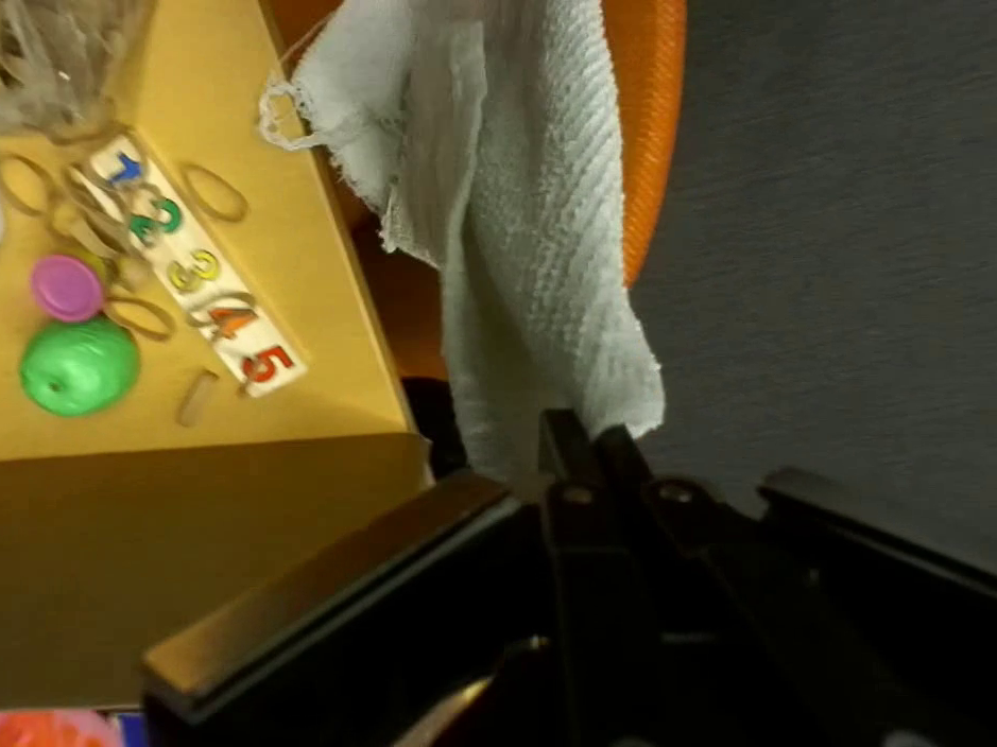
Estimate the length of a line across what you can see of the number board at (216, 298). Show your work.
Actual span ≈ 21.3 cm
Edge pixels: (101, 148), (283, 385)
Span in pixels = sqrt((283 - 101)^2 + (385 - 148)^2) = 299 px
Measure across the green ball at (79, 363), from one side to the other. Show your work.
Actual span ≈ 6.8 cm
Edge pixels: (75, 323), (85, 414)
Span in pixels = sqrt((85 - 75)^2 + (414 - 323)^2) = 92 px
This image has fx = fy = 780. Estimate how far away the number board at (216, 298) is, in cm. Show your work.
Depth = focal length * actual span / span in pixels = 780 * 21.3 / 299 = 55.6 cm
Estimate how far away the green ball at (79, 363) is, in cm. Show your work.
Depth = focal length * actual span / span in pixels = 780 * 6.8 / 92 = 57.7 cm
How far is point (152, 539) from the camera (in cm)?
55.8
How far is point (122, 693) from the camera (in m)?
0.436
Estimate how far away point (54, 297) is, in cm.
54.8
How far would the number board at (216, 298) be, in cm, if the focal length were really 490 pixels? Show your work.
Depth = focal length * actual span / span in pixels = 490 * 21.3 / 299 = 34.9 cm
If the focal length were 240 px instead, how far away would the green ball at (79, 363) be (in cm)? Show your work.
Depth = focal length * actual span / span in pixels = 240 * 6.8 / 92 = 17.7 cm
